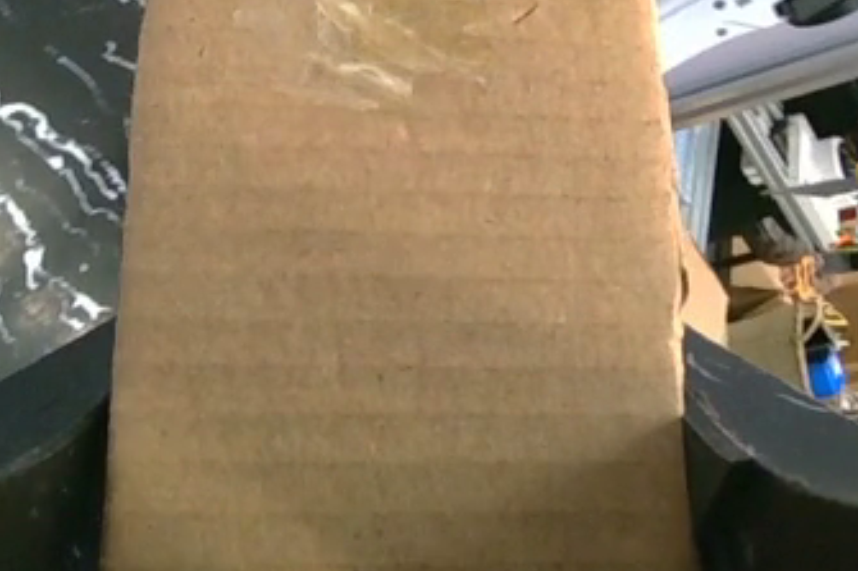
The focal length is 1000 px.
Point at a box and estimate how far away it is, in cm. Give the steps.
Pixel: (400, 487)
Edge pixels: (124, 262), (677, 262)
Size in pixels = 677 - 124 = 553 px
Physical size ≈ 5.0 cm
Depth = focal length · physical size / size in pixels = 1000 · 5.0 / 553 = 9.0 cm
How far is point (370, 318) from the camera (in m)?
0.09
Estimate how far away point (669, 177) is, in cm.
9.5
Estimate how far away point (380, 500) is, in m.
0.08
